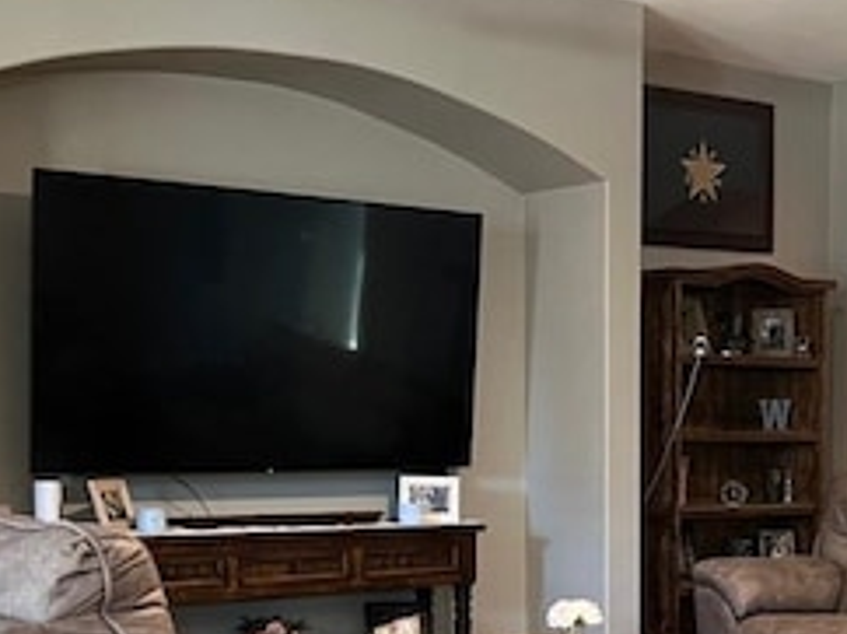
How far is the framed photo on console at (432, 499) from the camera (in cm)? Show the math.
Edges: (395, 499), (460, 499)
Real span ≈ 26.2 cm
Span in pixels = 460 - 395 = 65 px
Focal length ≈ 1770 px
Depth = focal length · real span / span in pixels = 1770 · 26.2 / 65 = 713.4 cm
